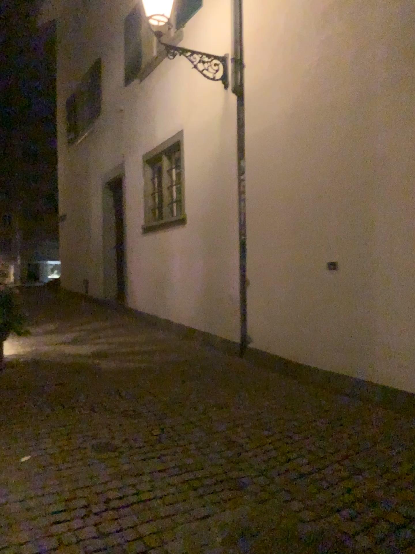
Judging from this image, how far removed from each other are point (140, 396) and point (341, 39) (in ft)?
12.7

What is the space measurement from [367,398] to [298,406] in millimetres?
621

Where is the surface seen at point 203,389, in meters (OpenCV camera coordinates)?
(-0.03, 1.17, 4.57)

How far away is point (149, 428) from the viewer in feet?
11.9

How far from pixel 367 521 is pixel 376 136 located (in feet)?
9.92

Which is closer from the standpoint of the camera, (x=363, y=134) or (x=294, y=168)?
(x=363, y=134)

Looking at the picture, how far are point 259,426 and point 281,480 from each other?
0.80 meters

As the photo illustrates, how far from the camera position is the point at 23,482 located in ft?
8.99

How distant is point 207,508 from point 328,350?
2421mm

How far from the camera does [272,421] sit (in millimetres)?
3738

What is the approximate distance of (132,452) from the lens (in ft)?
10.5

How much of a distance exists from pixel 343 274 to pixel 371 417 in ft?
4.36

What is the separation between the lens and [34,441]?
333 cm

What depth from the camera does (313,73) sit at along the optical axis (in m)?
4.68

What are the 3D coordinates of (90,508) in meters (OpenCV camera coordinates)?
(-0.63, 1.28, 2.51)

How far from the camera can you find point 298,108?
488cm

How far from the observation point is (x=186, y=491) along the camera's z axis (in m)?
2.71

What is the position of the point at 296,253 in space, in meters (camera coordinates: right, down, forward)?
(0.95, -0.19, 4.94)

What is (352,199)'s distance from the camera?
429 centimetres

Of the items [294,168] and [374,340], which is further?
[294,168]
